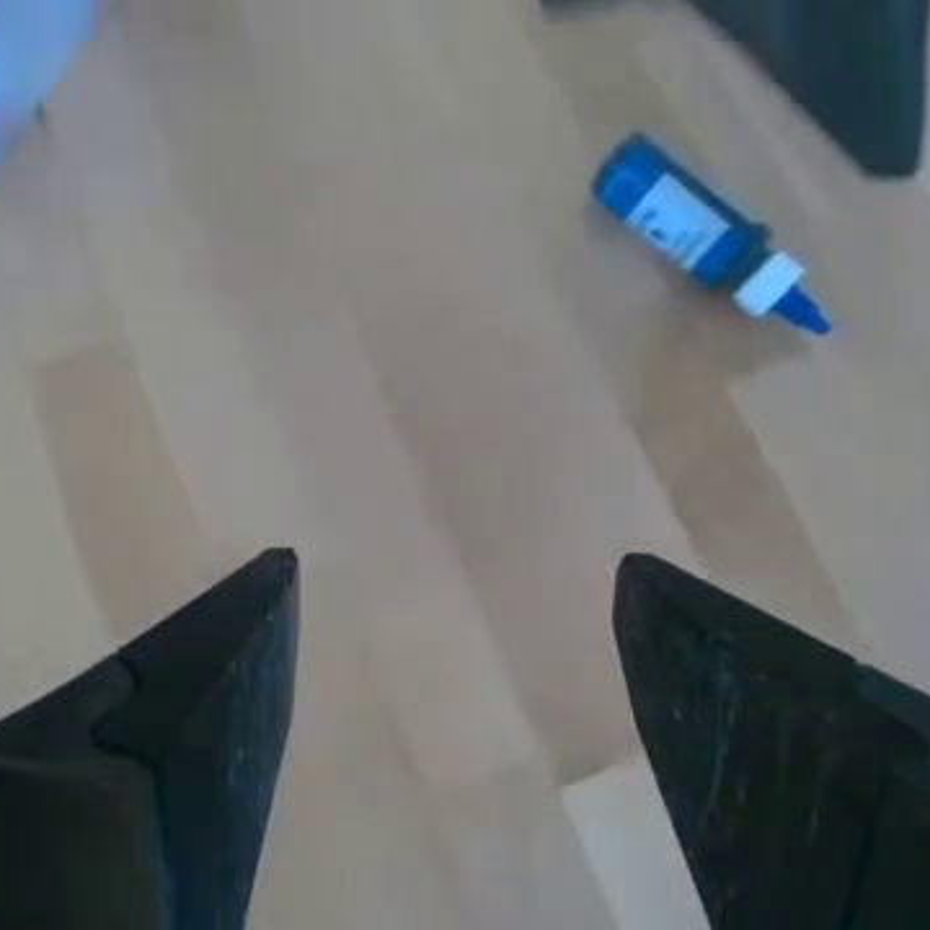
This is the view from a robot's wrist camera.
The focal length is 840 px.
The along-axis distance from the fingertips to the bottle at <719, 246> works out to 26.8 centimetres.
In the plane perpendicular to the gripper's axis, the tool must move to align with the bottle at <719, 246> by 13.5 centimetres right and 1.8 centimetres up.
